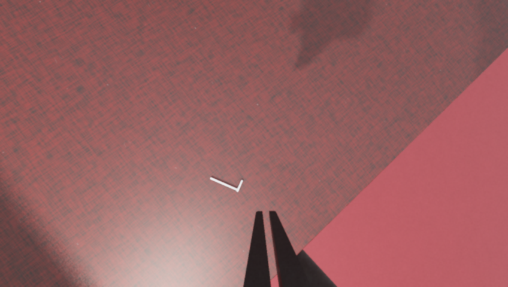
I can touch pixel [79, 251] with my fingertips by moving 29.7 cm left, 17.6 cm down and 15.7 cm forward.
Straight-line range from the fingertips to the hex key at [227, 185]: 24.0 cm.
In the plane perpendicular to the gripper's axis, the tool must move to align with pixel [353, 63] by 21.8 cm right and 13.9 cm up.
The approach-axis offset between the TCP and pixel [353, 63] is 34.6 cm.
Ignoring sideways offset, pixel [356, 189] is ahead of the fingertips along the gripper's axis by 24.4 cm.
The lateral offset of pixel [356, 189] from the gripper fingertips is 20.5 cm right.
